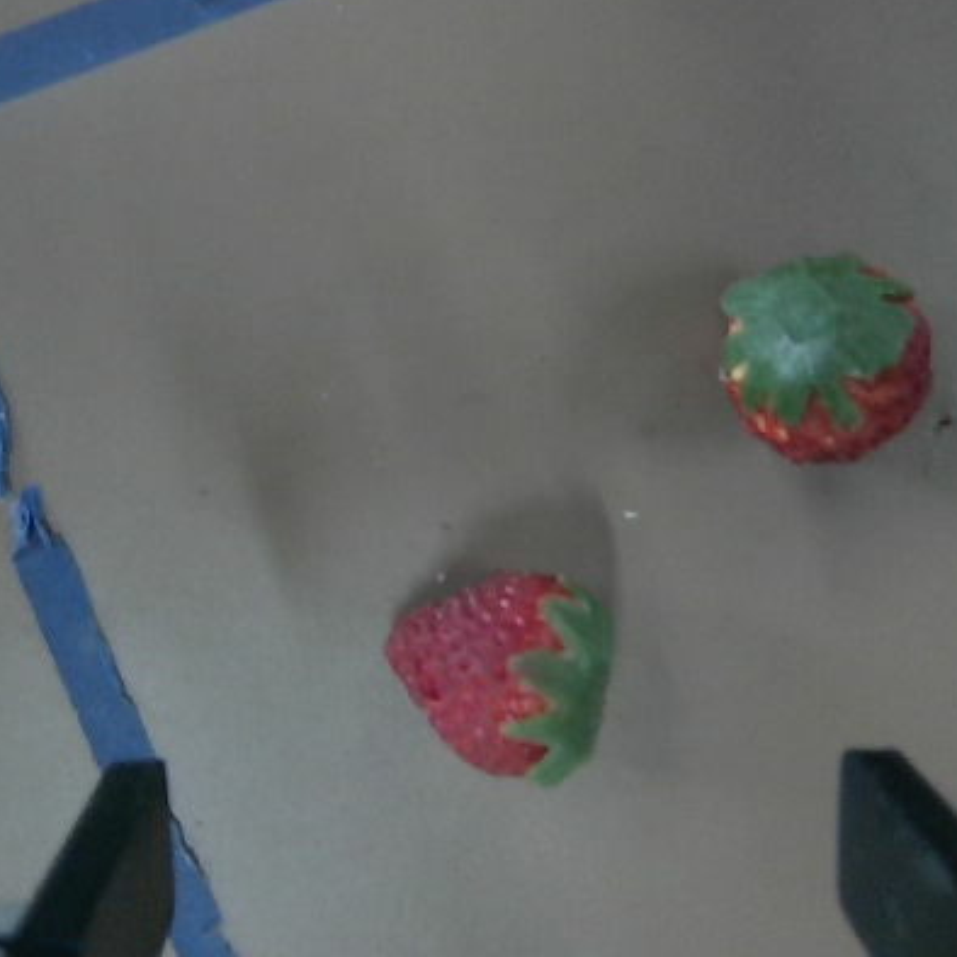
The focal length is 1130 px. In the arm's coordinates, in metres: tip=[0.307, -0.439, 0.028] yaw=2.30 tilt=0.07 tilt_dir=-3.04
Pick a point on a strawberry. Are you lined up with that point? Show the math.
Strawberry: at (501, 659)
Spot straight below the gripper: (491, 761)
Offset right in the image: about 0.002 m
Offset up in the image: about 0.016 m
Image right, in the arm's axes = (cos(yaw), sin(yaw)) = (cos(2.30), sin(2.30)) = (-0.666, 0.746)
Image up, in the arm's axes = (-sin(yaw), cos(yaw)) = (-0.746, -0.666)
Move = offset right * image right + offset up * image up = 0.002 * (-0.666, 0.746) + 0.016 * (-0.746, -0.666) = (-0.013, -0.009) m
Goal = tip + move = (0.307, -0.439) + (-0.013, -0.009) = (0.294, -0.448) m
Distance to move = sqrt((-0.013)^2 + (-0.009)^2) = 0.016 m
Lined up (within 0.02 m)? 0.016 < 0.02, so yes
